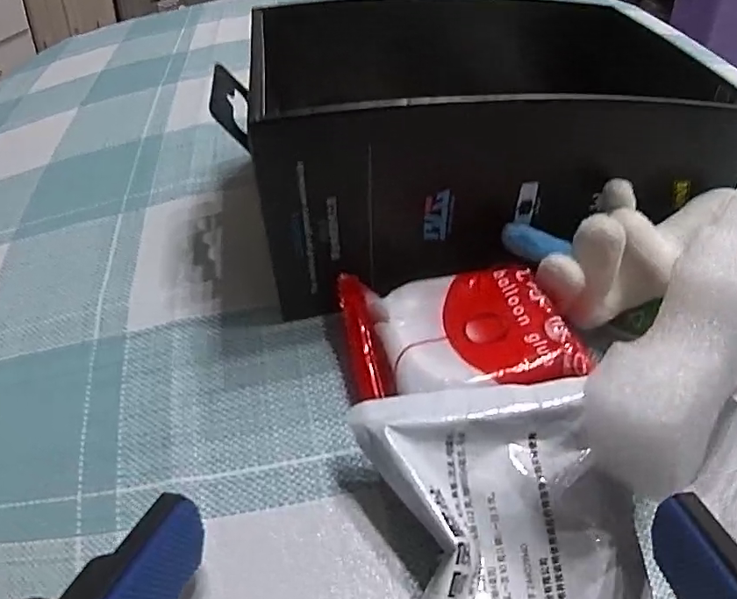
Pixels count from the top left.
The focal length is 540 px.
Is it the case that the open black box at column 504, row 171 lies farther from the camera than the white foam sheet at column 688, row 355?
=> yep
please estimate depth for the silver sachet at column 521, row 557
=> roughly 4.3 inches
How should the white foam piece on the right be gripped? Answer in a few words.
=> Gently, to avoid crushing it
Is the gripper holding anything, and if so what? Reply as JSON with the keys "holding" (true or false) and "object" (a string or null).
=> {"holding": false, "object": null}
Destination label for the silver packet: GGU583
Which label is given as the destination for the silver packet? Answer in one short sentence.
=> The silver packet should go to GGU583.
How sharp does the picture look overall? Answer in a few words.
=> Rather soft and slightly grainy
